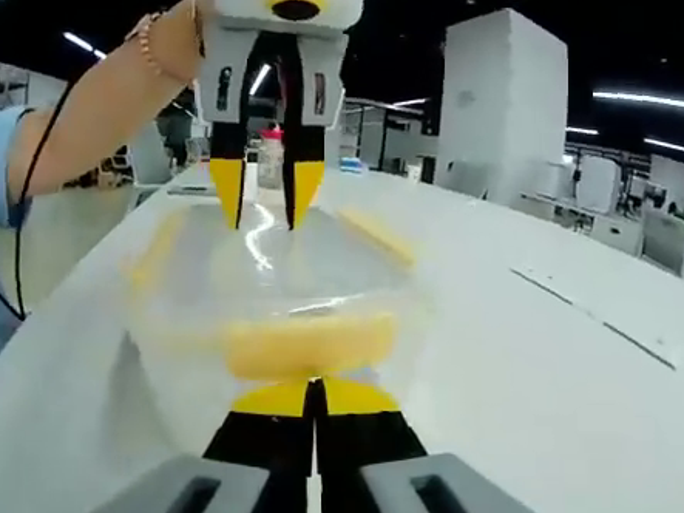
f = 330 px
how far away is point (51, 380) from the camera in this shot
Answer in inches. Approx. 5.0in
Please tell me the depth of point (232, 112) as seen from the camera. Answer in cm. Approx. 16.1cm
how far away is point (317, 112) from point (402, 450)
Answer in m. Approx. 0.176m
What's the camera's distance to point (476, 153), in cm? Approx. 296.8cm
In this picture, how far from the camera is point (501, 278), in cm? Approx. 40.4cm
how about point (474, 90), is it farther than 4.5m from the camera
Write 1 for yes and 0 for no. 0
